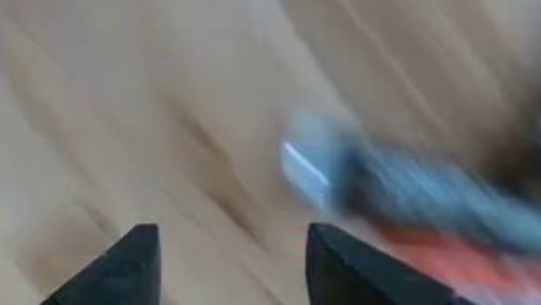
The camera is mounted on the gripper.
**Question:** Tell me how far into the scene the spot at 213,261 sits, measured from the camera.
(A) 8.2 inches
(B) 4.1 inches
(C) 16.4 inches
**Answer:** A

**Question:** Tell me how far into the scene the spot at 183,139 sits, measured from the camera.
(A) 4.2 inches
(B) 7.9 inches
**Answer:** B

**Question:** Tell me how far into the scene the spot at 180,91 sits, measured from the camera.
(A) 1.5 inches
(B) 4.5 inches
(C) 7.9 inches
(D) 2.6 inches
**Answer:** C

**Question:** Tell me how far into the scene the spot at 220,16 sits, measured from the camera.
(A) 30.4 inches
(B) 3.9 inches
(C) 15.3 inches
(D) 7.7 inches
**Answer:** D

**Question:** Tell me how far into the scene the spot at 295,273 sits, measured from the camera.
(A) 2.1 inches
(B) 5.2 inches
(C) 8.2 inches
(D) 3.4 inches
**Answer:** C

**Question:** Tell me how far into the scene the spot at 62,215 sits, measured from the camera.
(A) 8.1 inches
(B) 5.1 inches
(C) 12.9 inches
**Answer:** A

